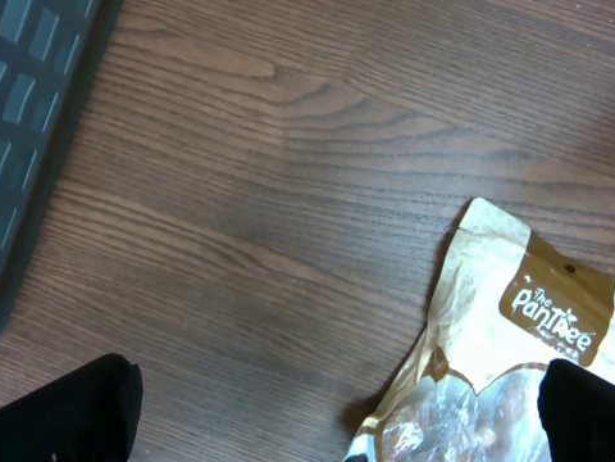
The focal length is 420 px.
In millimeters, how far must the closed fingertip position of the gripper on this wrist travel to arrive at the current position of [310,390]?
207

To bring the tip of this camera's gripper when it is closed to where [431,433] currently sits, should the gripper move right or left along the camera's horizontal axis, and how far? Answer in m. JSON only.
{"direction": "right", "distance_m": 0.071}

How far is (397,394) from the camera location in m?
0.269

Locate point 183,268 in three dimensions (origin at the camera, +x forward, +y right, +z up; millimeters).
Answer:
(294, -85, -26)

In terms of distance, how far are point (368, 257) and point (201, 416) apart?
16.0 cm

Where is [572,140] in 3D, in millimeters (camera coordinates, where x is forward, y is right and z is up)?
(277, 184, 63)

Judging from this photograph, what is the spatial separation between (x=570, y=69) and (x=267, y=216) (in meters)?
0.235

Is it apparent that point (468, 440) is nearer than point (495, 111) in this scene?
Yes

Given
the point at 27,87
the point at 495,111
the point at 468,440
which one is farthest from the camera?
the point at 495,111

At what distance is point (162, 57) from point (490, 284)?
0.883 feet

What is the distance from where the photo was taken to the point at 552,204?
27.7 cm

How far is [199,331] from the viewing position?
0.293m

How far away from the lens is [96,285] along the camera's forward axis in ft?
0.980

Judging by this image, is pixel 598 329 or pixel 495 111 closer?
pixel 598 329

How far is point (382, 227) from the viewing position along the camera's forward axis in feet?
0.935

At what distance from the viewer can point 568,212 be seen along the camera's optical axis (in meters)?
0.276

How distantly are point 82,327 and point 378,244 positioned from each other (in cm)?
21.5

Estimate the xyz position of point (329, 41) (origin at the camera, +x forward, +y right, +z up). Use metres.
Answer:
(0.289, 0.016, 0.132)

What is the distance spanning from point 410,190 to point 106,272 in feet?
0.719

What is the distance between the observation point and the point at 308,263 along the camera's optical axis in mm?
288

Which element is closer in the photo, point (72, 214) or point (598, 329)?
point (598, 329)

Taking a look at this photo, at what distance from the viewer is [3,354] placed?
303mm

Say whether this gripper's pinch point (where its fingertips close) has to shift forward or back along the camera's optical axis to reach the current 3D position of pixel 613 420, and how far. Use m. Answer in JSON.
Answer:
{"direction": "back", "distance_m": 0.027}

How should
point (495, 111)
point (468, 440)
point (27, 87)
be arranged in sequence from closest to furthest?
point (27, 87), point (468, 440), point (495, 111)

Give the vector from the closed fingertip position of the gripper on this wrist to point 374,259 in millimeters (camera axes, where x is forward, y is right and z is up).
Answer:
(190, 42, 14)

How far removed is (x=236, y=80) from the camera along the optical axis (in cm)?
29.4

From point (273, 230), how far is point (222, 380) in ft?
0.361
